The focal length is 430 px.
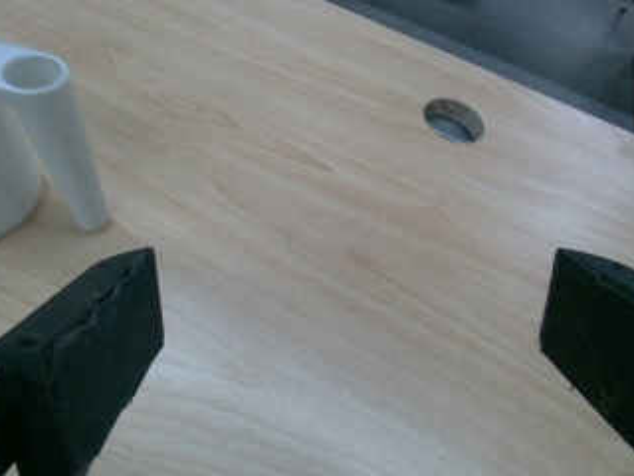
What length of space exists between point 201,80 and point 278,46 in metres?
0.075

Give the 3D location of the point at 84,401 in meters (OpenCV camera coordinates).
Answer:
(-0.035, 0.025, 0.065)

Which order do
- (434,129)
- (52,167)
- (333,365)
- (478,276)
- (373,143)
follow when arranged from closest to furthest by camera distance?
1. (52,167)
2. (333,365)
3. (478,276)
4. (373,143)
5. (434,129)

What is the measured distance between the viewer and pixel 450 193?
0.293 metres

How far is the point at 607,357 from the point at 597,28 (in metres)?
2.160

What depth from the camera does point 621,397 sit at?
0.073 meters

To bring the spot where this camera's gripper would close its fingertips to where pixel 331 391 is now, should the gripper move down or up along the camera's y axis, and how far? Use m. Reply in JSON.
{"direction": "down", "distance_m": 0.068}

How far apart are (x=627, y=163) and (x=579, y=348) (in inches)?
13.50

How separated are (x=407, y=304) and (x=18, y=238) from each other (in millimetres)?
209

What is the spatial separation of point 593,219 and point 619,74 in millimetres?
1673

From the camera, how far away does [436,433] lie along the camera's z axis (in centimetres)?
20.8

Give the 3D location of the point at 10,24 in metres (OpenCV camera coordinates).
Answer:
(-0.220, -0.153, 0.305)

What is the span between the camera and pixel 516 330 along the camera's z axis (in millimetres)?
246

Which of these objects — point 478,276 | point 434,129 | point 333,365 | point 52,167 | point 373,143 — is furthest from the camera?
point 434,129

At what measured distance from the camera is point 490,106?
1.159 ft

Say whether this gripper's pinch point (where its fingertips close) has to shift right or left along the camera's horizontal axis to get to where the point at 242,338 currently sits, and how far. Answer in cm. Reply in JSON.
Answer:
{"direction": "left", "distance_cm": 4.5}

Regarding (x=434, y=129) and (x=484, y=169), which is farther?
(x=434, y=129)

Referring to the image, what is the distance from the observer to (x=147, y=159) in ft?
0.861

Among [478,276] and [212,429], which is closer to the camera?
[212,429]

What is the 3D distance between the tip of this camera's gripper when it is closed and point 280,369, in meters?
0.116

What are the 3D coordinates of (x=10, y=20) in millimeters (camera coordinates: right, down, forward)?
(-221, -157, 307)

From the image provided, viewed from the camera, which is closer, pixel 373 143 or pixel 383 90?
pixel 373 143

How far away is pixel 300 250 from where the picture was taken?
0.247m

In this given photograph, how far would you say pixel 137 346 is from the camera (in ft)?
0.271

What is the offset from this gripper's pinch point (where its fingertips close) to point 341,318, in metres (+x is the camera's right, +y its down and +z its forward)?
(0.005, 0.036, 0.118)

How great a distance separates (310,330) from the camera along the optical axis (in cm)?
22.3

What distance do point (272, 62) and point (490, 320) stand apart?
24.3cm
